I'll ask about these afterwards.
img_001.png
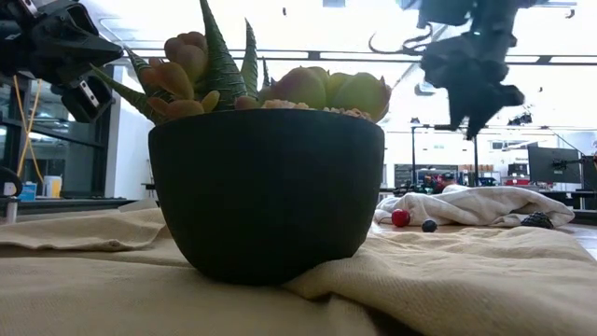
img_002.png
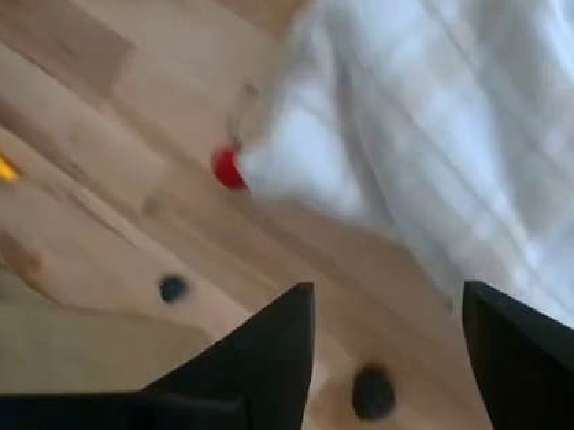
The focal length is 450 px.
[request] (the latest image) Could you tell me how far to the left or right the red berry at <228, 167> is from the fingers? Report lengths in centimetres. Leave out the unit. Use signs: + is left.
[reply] 7
